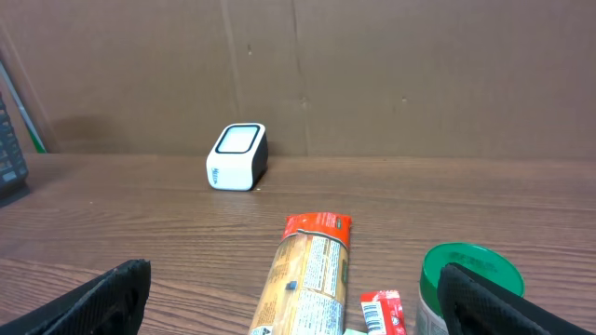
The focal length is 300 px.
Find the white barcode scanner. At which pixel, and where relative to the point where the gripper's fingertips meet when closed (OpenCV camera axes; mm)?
[237, 155], offset (-102, -53, 435)

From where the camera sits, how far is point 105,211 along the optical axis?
20.66 inches

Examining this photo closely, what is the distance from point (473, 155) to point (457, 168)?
0.06 m

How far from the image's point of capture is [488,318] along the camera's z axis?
71 millimetres

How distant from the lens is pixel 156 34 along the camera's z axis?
638 mm

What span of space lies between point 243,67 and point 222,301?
453mm

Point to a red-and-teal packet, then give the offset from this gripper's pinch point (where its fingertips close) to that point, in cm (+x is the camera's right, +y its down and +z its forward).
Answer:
[382, 312], offset (7.2, 8.5, 15.2)

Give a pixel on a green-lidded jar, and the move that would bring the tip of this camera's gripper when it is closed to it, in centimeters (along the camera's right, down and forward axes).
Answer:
(491, 265), offset (14.6, 3.9, 12.7)

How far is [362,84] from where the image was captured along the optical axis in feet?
1.84

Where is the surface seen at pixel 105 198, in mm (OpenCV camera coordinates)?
(-360, 62, 570)

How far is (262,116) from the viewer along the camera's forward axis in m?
0.65

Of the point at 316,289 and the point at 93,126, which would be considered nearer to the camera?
the point at 316,289

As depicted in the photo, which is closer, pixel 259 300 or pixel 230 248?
pixel 259 300

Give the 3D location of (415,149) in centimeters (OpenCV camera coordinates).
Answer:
(23.4, -3.3, 58.6)

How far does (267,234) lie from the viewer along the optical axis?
16.50 inches

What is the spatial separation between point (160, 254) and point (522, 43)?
2.041ft

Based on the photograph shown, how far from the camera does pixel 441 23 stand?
1.590 feet

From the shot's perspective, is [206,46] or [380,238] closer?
[380,238]

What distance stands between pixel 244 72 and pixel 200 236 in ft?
1.15

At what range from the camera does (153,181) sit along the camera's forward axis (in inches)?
24.30
